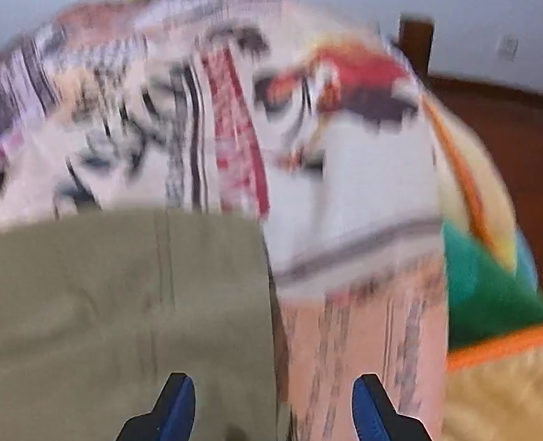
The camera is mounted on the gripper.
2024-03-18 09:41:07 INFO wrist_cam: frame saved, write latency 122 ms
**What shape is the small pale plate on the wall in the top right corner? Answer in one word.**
Rectangular

**Work out how far the pants at x=61, y=338 is from point x=383, y=65. Round it.**
14 inches

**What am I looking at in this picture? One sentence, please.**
A folded olive green piece of clothing lies on a patterned bedspread, with the dark tips of a gripper poking in from below and a reddish-brown floor in the background.

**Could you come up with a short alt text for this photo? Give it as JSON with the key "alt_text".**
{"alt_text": "An olive green garment lying on a colorful patterned bed cover, with two dark gripper tips at the bottom edge"}

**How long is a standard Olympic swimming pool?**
A standard Olympic swimming pool is 50 meters long.

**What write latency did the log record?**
122 ms

**Say the depth of point x=383, y=65. Round it.**
14 inches

